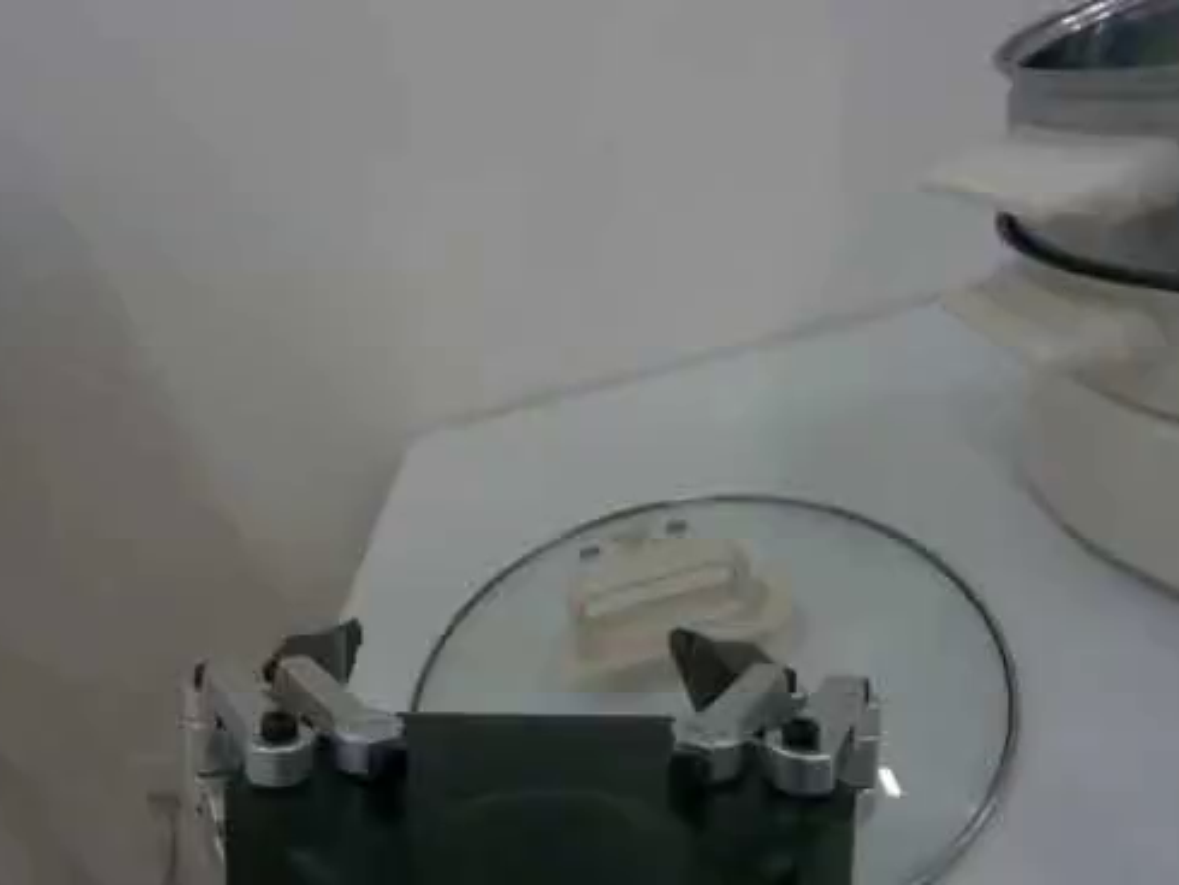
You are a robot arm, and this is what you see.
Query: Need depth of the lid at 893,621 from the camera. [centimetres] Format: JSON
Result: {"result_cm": 37.8}
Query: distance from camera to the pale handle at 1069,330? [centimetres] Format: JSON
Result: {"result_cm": 30.2}
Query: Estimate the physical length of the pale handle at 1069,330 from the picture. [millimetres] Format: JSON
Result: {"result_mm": 85}
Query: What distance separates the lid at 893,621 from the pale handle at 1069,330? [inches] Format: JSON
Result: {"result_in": 6.0}
